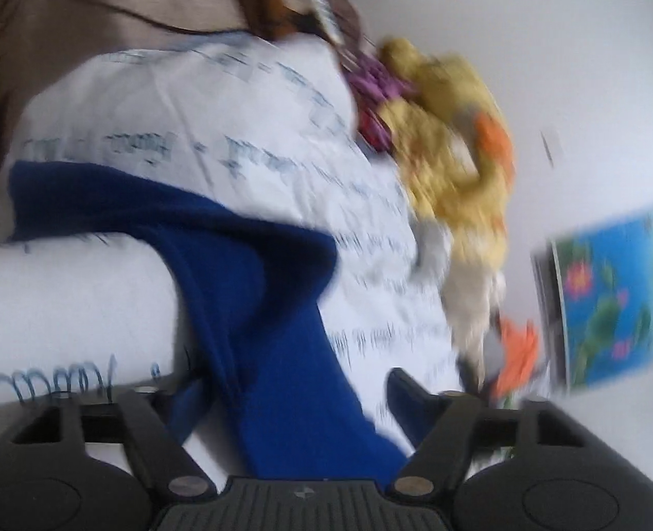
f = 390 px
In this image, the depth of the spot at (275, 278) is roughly 17.7 centimetres.
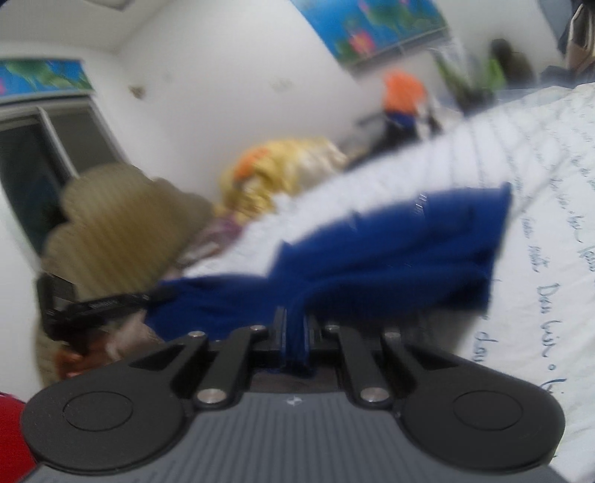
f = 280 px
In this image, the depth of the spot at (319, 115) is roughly 224.0 centimetres.
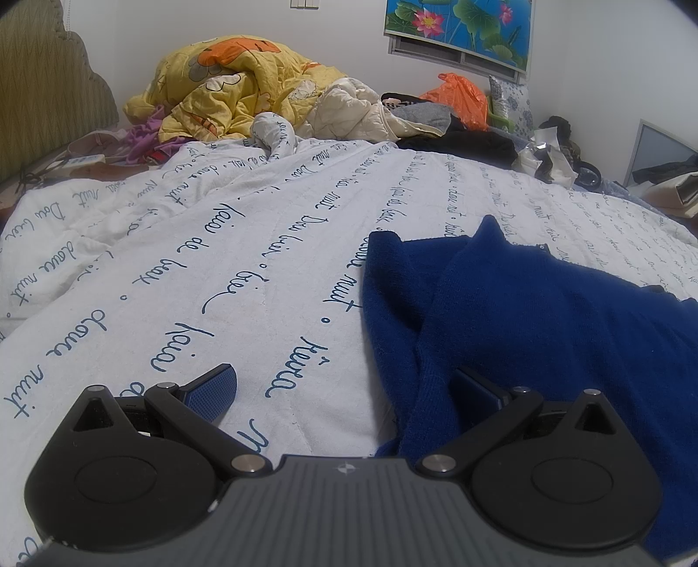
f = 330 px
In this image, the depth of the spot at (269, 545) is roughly 3.9 centimetres.
